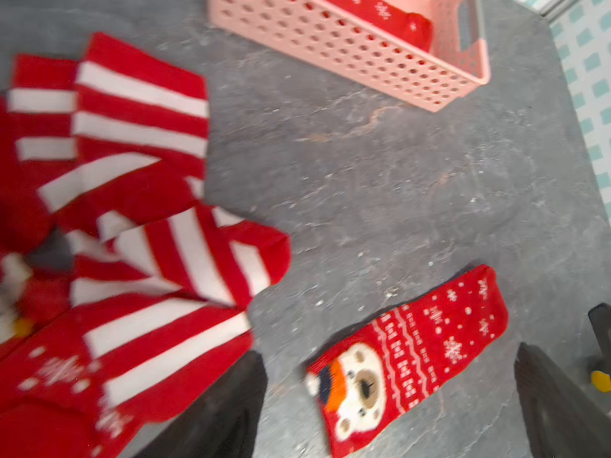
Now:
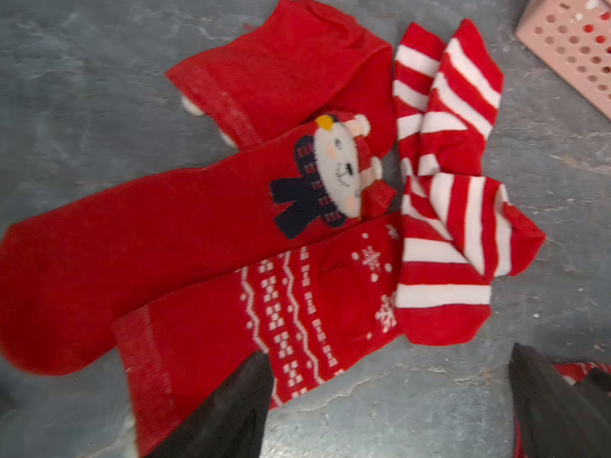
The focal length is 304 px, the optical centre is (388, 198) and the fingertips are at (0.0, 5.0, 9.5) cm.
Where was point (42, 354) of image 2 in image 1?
out of view
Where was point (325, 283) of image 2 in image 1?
out of view
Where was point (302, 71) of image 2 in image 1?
out of view
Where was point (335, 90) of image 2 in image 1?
out of view
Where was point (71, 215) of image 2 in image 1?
out of view
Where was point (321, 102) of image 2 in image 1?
out of view
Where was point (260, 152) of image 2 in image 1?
out of view
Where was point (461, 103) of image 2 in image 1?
[143, 131]
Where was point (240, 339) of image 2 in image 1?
out of view
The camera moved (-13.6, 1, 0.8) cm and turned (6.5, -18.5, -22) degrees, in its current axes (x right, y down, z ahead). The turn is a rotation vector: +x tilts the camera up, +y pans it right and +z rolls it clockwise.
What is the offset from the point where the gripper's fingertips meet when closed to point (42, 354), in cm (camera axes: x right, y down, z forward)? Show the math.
Match in image 1: out of view, so can't triangulate
Estimated depth ≈ 14.9 cm
Right of the camera ≈ -17.1 cm
Down from the camera ≈ 7.2 cm
From the fingertips = (right, down, depth) - fingertips = (-17.1, 7.2, 14.9) - (0.0, 5.0, 9.5) = (-17.1, 2.2, 5.4) cm
Between the fingers? no
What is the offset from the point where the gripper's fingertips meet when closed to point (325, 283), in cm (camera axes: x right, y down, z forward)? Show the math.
Match in image 1: out of view, so can't triangulate
Estimated depth ≈ 19.8 cm
Right of the camera ≈ -4.1 cm
Down from the camera ≈ 5.2 cm
From the fingertips = (right, down, depth) - fingertips = (-4.1, 5.2, 19.8) - (0.0, 5.0, 9.5) = (-4.1, 0.2, 10.3) cm
Between the fingers? no
